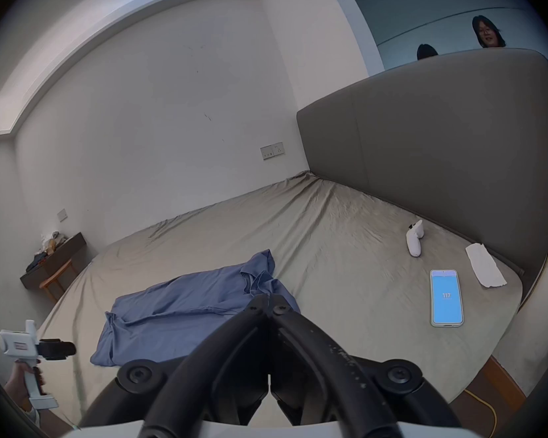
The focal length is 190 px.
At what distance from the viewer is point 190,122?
116.7 cm

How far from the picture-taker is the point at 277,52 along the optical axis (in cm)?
107.9

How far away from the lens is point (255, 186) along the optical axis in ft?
4.714

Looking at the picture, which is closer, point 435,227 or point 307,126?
point 435,227

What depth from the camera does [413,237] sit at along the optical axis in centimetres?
42.4

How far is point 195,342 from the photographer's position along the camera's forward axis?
1.165 ft

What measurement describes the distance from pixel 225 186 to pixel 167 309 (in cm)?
105.8

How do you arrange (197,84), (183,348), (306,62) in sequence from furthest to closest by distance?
(197,84), (306,62), (183,348)

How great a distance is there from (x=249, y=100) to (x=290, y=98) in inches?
12.33

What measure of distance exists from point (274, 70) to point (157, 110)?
94.2cm

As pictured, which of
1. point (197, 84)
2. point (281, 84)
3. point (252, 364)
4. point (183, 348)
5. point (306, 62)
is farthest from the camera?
point (281, 84)

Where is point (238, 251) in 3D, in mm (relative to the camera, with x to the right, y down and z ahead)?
(-130, 120, 683)

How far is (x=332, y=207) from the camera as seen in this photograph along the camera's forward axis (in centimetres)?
79.8

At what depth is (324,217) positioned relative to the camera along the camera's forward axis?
738 mm

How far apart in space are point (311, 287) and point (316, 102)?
0.968 meters

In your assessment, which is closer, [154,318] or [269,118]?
[154,318]

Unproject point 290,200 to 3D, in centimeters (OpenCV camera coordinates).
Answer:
(9.1, -10.0, 100.5)

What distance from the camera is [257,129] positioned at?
1.287 m

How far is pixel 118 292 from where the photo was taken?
23.55 inches

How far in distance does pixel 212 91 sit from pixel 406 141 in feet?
4.216

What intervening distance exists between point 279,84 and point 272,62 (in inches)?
7.97

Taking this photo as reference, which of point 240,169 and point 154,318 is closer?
point 154,318

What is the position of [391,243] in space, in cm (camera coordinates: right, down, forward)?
(34.1, 7.4, 47.4)
